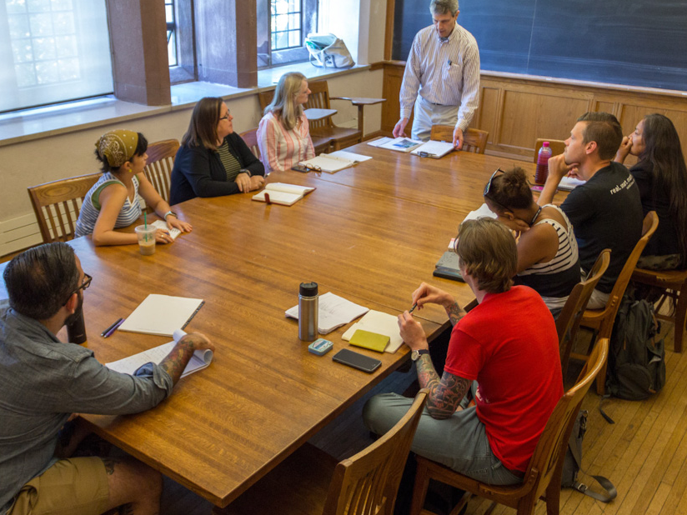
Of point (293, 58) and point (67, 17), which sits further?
point (293, 58)

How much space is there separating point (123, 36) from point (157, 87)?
0.45 meters

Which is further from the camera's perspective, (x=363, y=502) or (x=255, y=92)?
(x=255, y=92)

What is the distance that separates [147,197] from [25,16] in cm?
227

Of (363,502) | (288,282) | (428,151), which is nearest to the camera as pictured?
(363,502)

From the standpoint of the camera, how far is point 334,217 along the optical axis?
347cm

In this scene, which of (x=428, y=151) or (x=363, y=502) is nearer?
(x=363, y=502)

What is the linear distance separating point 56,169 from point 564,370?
11.4ft

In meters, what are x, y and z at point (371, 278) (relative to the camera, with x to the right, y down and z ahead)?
(0.11, 0.09, 2.78)

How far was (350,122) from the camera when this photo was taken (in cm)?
746

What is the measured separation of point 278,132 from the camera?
441cm

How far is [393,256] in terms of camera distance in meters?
3.01

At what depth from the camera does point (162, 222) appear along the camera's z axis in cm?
329

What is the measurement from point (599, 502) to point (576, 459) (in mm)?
228

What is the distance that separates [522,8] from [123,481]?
609 cm

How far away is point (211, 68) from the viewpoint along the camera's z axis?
6.11 metres

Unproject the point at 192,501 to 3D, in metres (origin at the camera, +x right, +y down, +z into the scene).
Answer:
(-0.59, 0.95, 2.62)

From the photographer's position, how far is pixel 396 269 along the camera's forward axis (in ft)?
9.44

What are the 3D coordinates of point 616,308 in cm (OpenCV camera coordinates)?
(124, 23, 315)

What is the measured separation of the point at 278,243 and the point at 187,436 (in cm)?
140

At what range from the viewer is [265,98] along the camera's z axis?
6113 mm

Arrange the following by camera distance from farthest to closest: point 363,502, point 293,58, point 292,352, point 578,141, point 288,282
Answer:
point 293,58 > point 578,141 > point 288,282 > point 292,352 > point 363,502

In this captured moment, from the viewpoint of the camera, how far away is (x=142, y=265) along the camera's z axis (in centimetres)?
285
